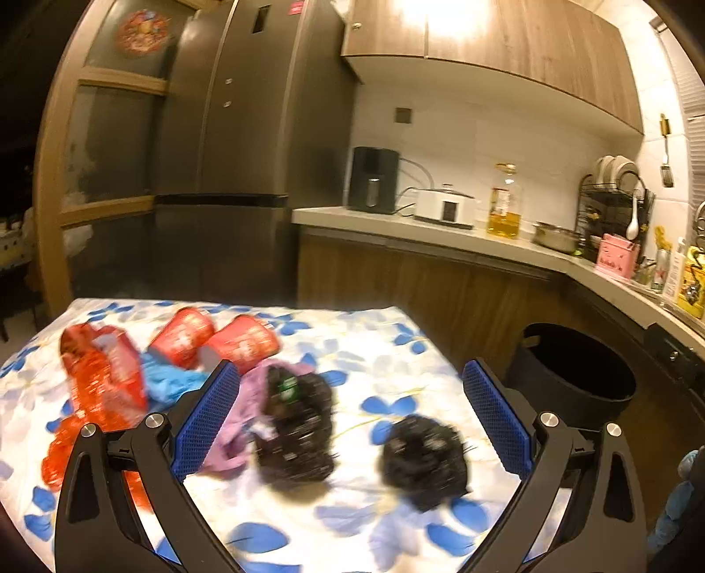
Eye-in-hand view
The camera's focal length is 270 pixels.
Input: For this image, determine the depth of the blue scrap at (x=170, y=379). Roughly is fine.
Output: 21 cm
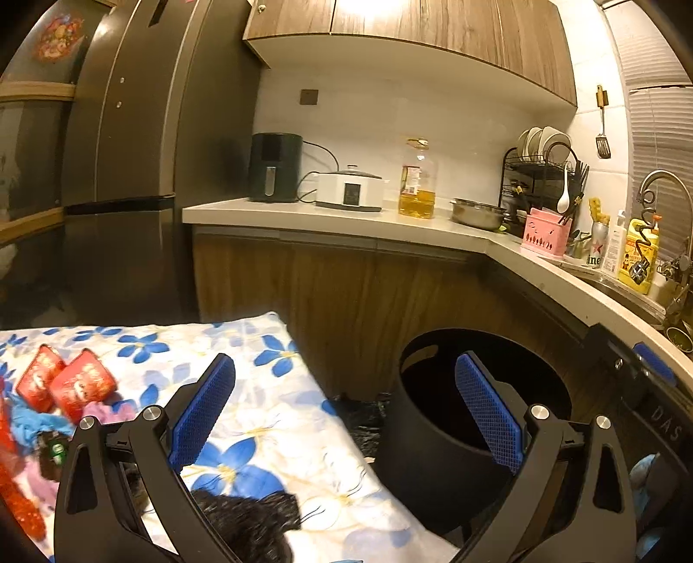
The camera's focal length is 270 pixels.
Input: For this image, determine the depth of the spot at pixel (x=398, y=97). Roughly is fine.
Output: 105 cm
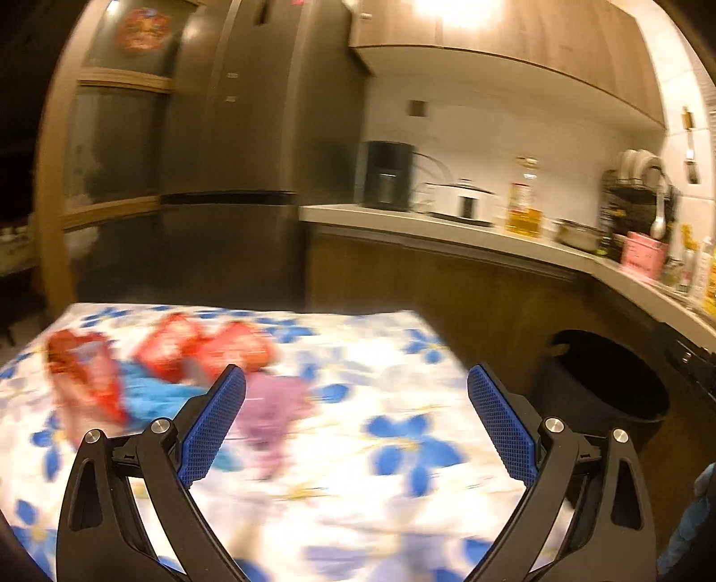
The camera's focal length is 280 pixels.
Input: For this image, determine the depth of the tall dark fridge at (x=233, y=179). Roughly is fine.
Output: 79 cm
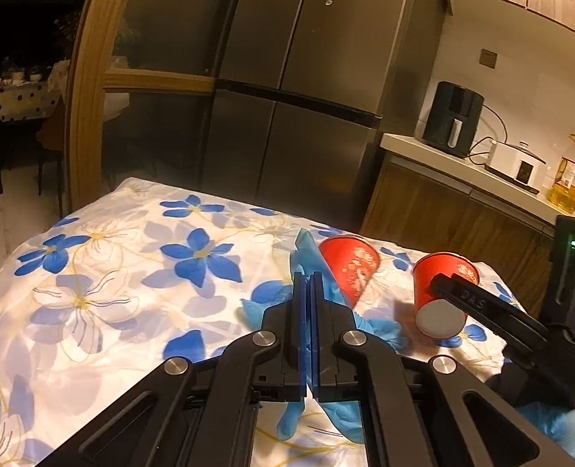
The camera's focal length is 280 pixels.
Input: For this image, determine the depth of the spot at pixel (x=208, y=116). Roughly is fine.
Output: 114 cm
